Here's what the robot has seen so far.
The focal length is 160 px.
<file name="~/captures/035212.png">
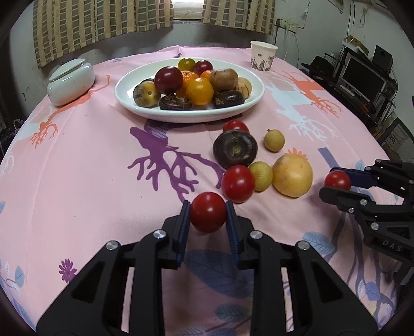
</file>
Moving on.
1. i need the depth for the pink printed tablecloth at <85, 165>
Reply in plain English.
That's 15.0 cm.
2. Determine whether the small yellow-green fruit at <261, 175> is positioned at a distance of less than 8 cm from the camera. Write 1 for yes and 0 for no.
0
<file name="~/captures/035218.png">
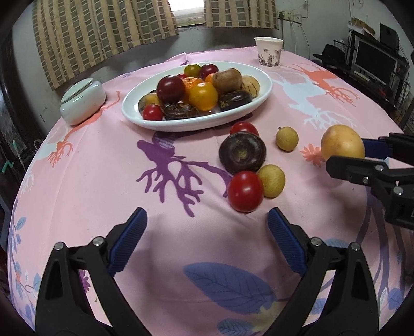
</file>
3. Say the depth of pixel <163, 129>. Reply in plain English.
Its depth is about 17.8 cm.
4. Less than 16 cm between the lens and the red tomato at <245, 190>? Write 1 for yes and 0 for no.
1
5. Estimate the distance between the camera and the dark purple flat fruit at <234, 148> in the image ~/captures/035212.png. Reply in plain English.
The dark purple flat fruit at <234, 148> in the image ~/captures/035212.png sits about 14.9 cm away.
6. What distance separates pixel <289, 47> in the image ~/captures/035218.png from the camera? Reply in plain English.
I'd say 82.4 cm.
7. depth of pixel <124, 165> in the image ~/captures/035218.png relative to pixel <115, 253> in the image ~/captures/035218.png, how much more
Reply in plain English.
Close to 11.3 cm.
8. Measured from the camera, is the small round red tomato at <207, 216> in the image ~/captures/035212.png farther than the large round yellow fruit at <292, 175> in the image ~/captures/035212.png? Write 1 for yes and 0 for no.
0
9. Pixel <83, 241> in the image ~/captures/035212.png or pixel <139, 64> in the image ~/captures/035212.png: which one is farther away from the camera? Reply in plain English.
Pixel <139, 64> in the image ~/captures/035212.png is deeper.
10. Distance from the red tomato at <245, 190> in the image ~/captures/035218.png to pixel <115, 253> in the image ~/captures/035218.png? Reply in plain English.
9.5 cm or so.
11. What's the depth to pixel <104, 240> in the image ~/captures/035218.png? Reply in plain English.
I'd estimate 6.7 cm.
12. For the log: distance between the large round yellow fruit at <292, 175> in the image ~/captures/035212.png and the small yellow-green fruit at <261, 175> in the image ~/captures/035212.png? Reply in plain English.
Straight line: 3.0 cm.
